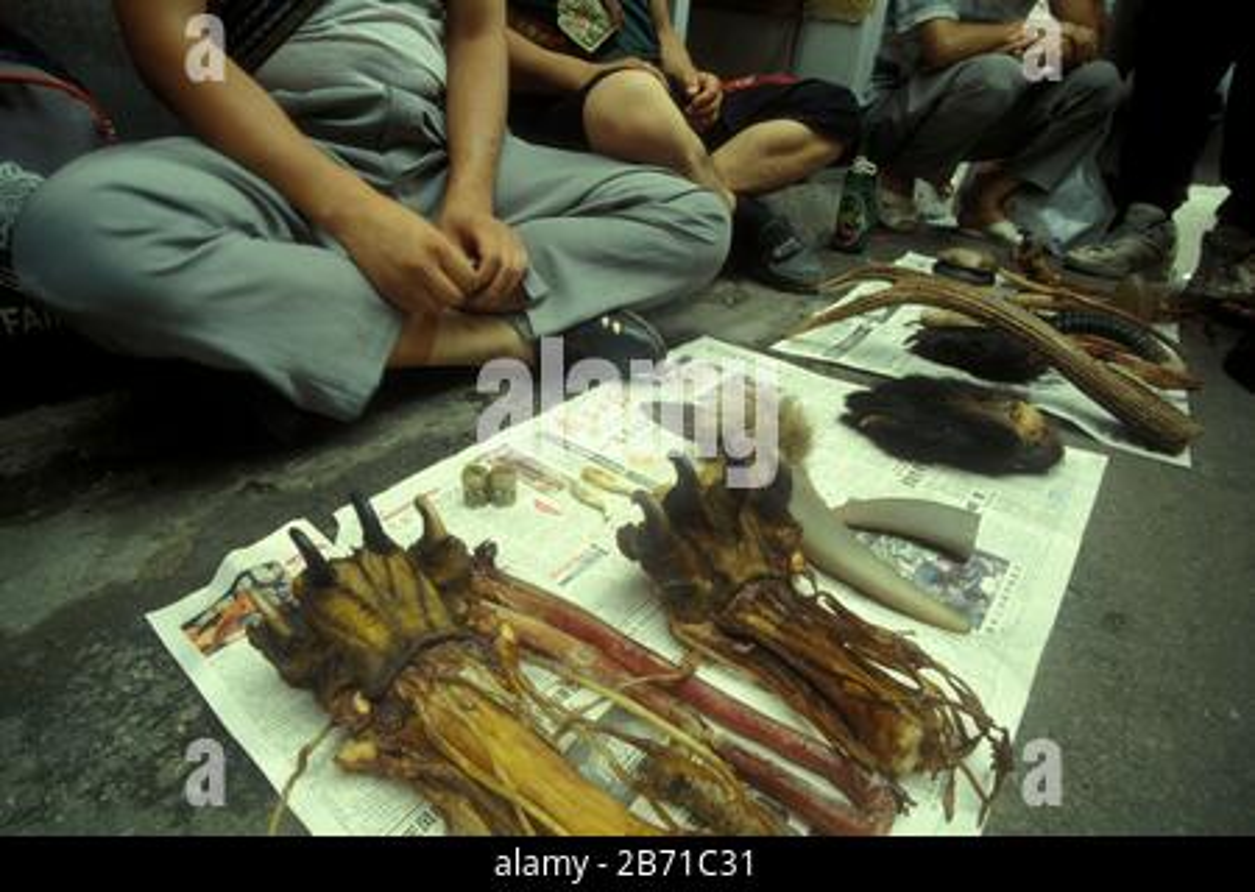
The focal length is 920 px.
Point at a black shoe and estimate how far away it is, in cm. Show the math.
Position in the image: (614, 341)
Opposite edges: (564, 341), (665, 341)
Span in pixels = 665 - 564 = 101 px
Physical span ≈ 10.8 cm
Depth = focal length * physical span / span in pixels = 920 * 10.8 / 101 = 98.4 cm
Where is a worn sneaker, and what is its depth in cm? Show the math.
Position in the image: (1130, 246)
Opposite edges: (1069, 268), (1175, 232)
Span in pixels = sqrt((1175 - 1069)^2 + (268 - 232)^2) = 112 px
Physical span ≈ 20.2 cm
Depth = focal length * physical span / span in pixels = 920 * 20.2 / 112 = 165.9 cm
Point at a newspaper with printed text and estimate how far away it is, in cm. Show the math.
Position in the image: (617, 583)
Opposite edges: (157, 634), (1086, 517)
Span in pixels = sqrt((1086 - 157)^2 + (634 - 517)^2) = 936 px
Physical span ≈ 73.8 cm
Depth = focal length * physical span / span in pixels = 920 * 73.8 / 936 = 72.5 cm
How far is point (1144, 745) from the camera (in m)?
0.617
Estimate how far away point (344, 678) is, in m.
0.538
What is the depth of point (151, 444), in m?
0.837
